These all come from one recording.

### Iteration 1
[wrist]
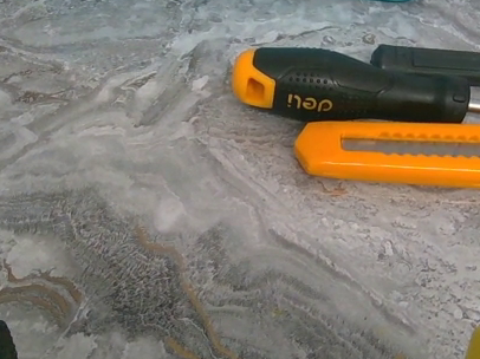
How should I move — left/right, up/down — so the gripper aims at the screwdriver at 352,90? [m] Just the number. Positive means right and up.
0.048, 0.023
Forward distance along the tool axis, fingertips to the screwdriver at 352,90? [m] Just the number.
0.119

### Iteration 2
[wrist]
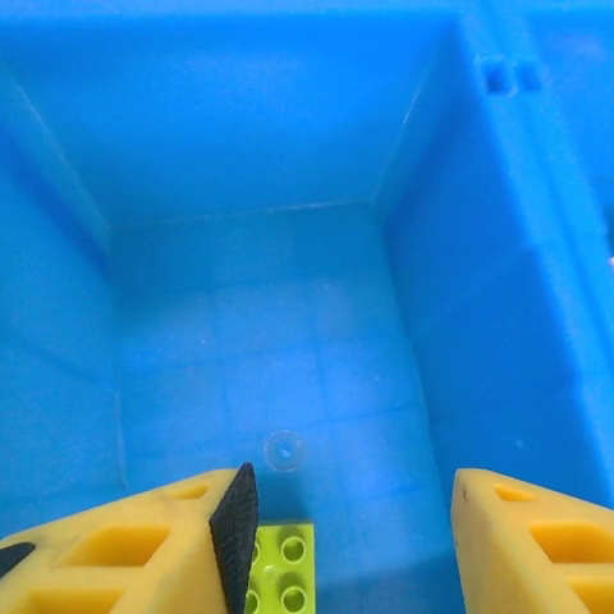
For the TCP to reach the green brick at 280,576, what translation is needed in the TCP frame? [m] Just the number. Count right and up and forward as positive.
-0.024, -0.089, 0.049

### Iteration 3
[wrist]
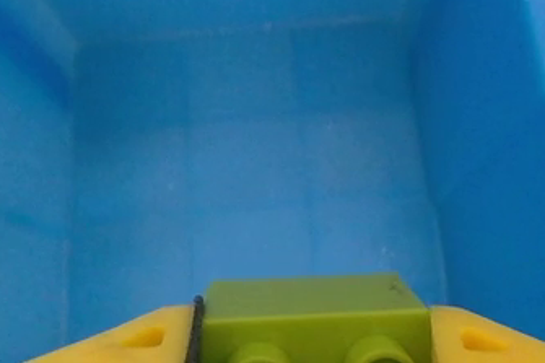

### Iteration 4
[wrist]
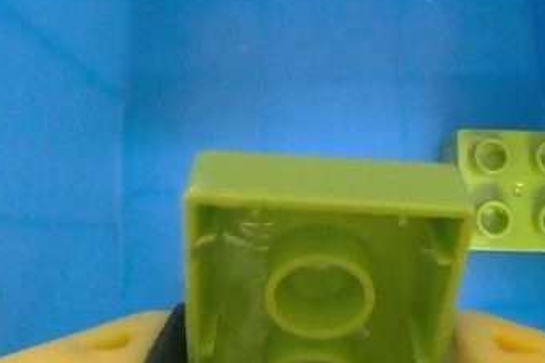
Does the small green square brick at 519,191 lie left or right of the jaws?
right
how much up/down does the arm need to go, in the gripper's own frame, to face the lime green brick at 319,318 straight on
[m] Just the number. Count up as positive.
0.013

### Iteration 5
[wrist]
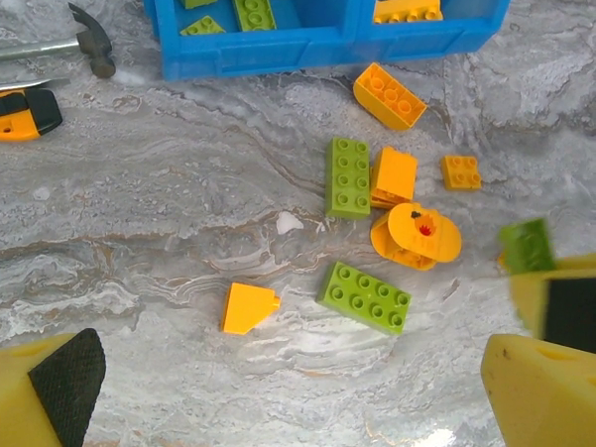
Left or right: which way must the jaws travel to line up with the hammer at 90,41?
left
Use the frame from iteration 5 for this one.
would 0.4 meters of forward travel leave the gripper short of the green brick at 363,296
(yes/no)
No
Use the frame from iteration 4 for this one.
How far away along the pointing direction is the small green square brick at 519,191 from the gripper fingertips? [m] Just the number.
0.073
